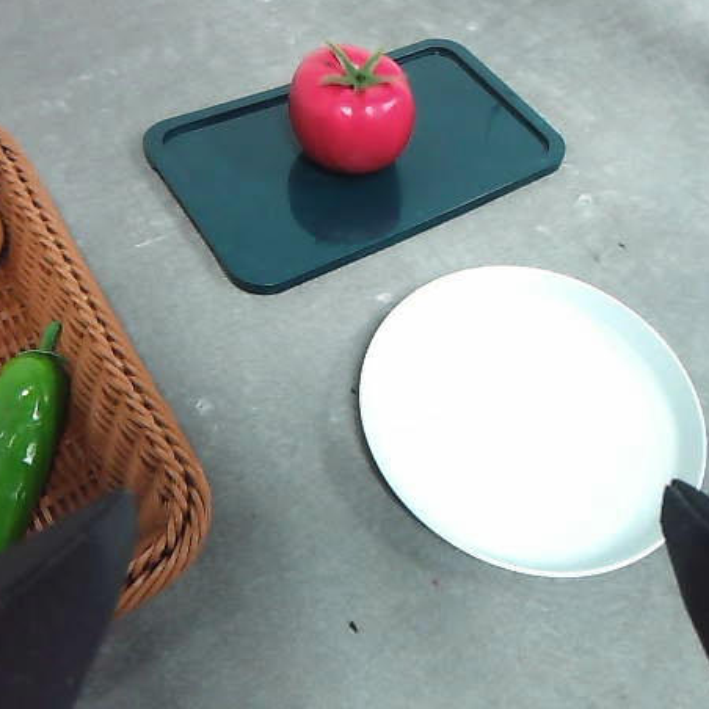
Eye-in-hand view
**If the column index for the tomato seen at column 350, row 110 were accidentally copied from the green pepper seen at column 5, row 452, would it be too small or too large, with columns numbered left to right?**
Too small

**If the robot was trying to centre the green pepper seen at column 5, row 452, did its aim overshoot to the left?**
No

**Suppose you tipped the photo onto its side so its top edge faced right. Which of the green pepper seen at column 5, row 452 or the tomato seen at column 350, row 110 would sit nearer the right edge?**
The tomato

